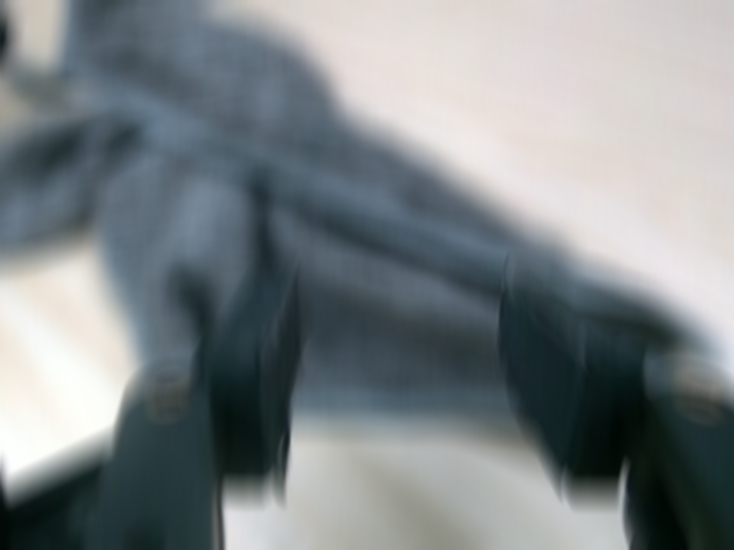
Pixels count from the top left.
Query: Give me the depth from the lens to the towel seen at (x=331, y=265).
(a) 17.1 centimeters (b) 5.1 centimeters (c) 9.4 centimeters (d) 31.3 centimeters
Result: (a)
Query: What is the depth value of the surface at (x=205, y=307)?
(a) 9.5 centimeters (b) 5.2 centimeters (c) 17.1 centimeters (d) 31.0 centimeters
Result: (c)
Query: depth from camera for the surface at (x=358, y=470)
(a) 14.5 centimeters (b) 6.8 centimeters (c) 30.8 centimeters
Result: (a)
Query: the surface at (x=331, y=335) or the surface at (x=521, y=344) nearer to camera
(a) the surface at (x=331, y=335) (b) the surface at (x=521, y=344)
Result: (b)
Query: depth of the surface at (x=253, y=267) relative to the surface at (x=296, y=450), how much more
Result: 2.7 centimeters
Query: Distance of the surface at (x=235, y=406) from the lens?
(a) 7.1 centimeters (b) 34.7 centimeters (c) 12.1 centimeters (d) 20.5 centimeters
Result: (a)
